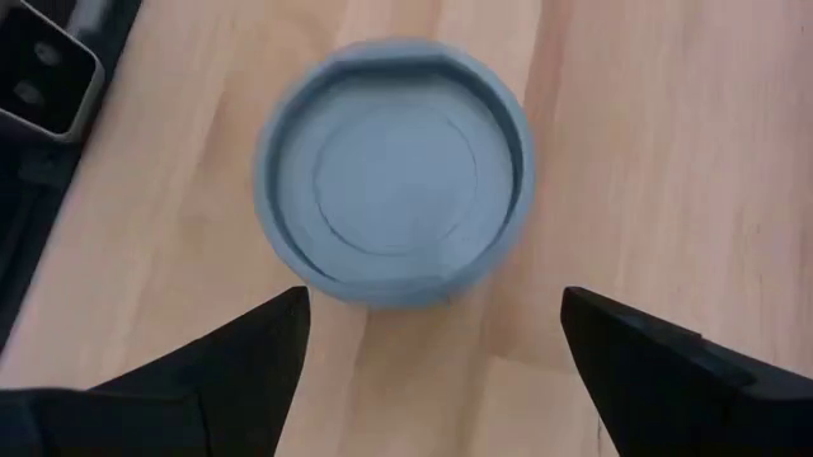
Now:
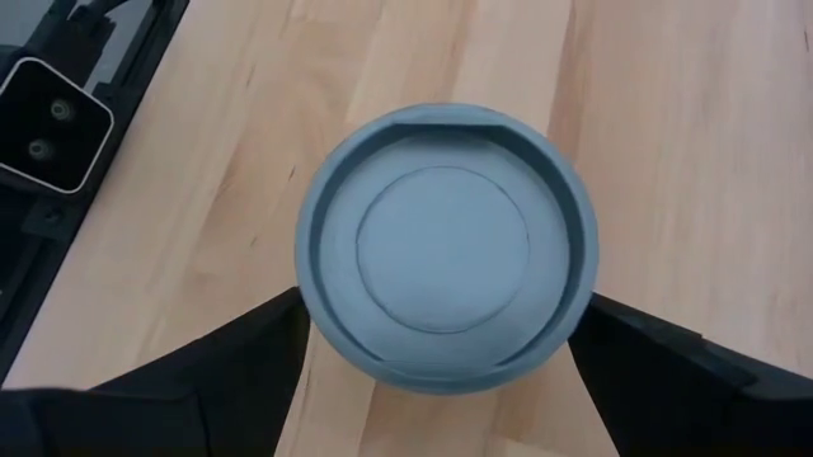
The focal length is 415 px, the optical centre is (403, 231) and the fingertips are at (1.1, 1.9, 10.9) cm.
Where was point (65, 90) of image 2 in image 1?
[47, 32]
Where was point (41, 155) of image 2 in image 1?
[27, 97]
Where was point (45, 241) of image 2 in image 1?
[41, 188]
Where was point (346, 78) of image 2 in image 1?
[329, 18]
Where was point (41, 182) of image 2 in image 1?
[31, 125]
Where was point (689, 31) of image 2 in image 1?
out of view
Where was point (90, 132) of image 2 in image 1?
[75, 75]
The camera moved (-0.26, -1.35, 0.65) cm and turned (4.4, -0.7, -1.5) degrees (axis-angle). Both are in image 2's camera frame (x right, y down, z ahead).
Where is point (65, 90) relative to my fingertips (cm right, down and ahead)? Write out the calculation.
In image 1: (47, 32)
Lens distortion: small
With the camera's turn undone = (47, 32) rotated by (-4.4, 0.7, 1.5) degrees = (72, 63)
Disparity in y = 63 − 90 = -27 px
Pixels from centre = 63 − 231 = -168 px
Depth = (focal length × move down − pixels from centre × move ahead) / disparity = (415 × (-1.35) − (-168) × 0.65) / (-27) = (-560.25 − (-109.2)) / (-27) = -451.05 / (-27) = 16.7 cm
Right of the camera ≈ -13.8 cm
Down from the camera ≈ -5.8 cm
Offset = (right, down, depth) − fingertips = (-13.8, -5.8, 16.7) − (1.1, 1.9, 10.9) = (-14.9, -7.7, 5.8) cm
Would closing now pinch that exact spot? no
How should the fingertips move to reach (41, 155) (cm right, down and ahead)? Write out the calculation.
In image 1: (27, 97)
Lens distortion: small
With the camera's turn undone = (27, 97) rotated by (-4.4, 0.7, 1.5) degrees = (47, 123)
Disparity in y = 123 − 155 = -32 px
Pixels from centre = 123 − 231 = -108 px
Depth = (focal length × move down − pixels from centre × move ahead) / disparity = (415 × (-1.35) − (-108) × 0.65) / (-32) = (-560.25 − (-70.2)) / (-32) = -490.05 / (-32) = 15.3 cm
Right of the camera ≈ -13.5 cm
Down from the camera ≈ -2.8 cm
Offset = (right, down, depth) − fingertips = (-13.5, -2.8, 15.3) − (1.1, 1.9, 10.9) = (-14.6, -4.7, 4.4) cm
Would closing now pinch that exact spot? no
